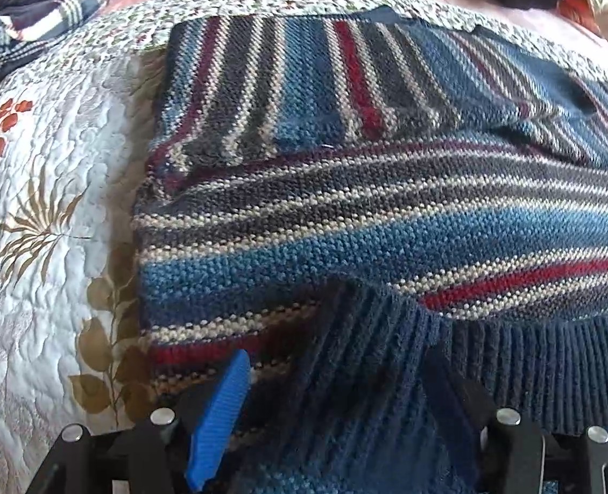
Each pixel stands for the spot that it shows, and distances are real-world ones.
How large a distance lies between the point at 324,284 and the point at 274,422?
0.063m

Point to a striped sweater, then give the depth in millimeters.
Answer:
[387, 219], 160 millimeters

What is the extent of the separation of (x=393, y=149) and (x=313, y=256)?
0.088 metres

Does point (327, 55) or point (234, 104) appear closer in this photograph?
point (234, 104)

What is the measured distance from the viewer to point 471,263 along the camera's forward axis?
0.502 feet

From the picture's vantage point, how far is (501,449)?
57 mm

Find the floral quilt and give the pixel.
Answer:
[11, 252]

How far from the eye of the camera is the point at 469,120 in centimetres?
18.2

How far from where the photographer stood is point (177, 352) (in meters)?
0.125

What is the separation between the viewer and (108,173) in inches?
7.38

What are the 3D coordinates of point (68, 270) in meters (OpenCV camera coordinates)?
(-0.137, 0.010, 0.154)

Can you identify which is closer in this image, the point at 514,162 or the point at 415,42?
the point at 514,162

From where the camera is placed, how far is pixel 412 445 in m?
0.104

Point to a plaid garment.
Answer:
(5,15)

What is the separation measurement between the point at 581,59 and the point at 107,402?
0.711m

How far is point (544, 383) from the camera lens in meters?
0.119

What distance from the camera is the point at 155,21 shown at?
270 millimetres

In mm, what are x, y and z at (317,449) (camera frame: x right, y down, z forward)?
(4, 74, 105)

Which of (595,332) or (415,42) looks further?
(415,42)

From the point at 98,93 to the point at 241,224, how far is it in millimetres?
204
